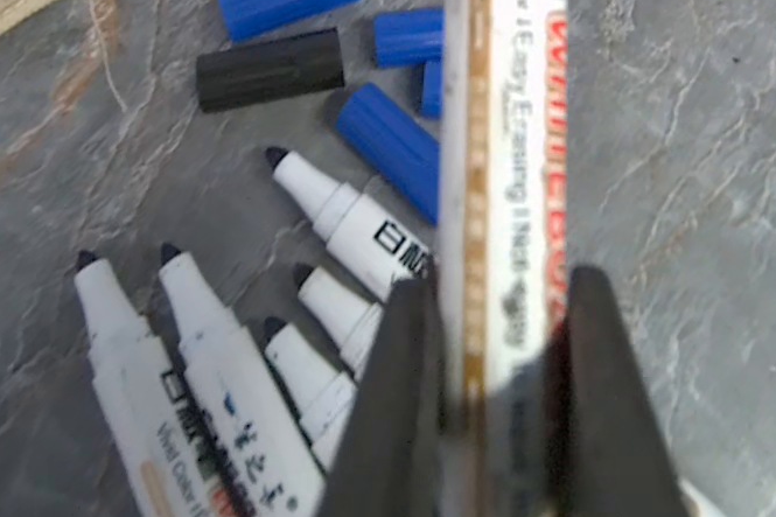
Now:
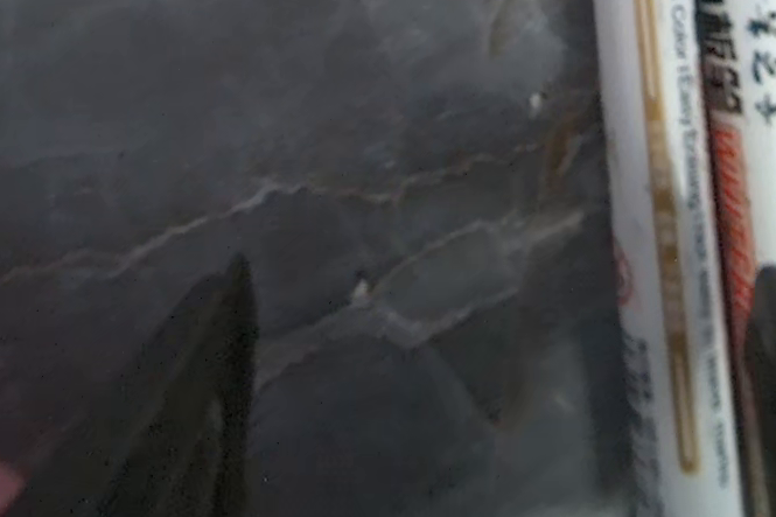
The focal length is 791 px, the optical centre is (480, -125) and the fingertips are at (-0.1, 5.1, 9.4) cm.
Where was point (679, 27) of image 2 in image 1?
[183, 478]
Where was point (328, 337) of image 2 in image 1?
out of view
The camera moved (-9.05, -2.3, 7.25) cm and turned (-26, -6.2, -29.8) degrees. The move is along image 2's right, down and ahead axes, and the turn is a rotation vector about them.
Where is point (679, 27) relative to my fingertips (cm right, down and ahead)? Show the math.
Same point in image 1: (183, 478)
Lens distortion: small
Corrected for the turn = (183, 478) rotated by (26, 6.2, 29.8) degrees = (185, -119)
Shift in x = 185 - 679 = -494 px
Pixels from centre = 185 - 480 = -295 px
Depth = (focal length × move right - pixels from centre × move ahead) / shift = (791 × (-9.05) - (-295) × 7.25) / (-494) = (-7158.55 - (-2138.75)) / (-494) = -5019.8 / (-494) = 10.2 cm
Right of the camera ≈ 2.6 cm
Down from the camera ≈ 1.8 cm
Offset = (right, down, depth) - fingertips = (2.6, 1.8, 10.2) - (-0.1, 5.1, 9.4) = (2.7, -3.3, 0.8) cm
Is that point where the fingertips would close? no
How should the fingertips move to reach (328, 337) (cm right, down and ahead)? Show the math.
Same point in image 1: out of view, so can't triangulate
Estimated depth ≈ 10.8 cm
Right of the camera ≈ -2.1 cm
Down from the camera ≈ 5.9 cm
Offset = (right, down, depth) - fingertips = (-2.1, 5.9, 10.8) - (-0.1, 5.1, 9.4) = (-2.0, 0.8, 1.4) cm
Is that point where the fingertips would close? maybe
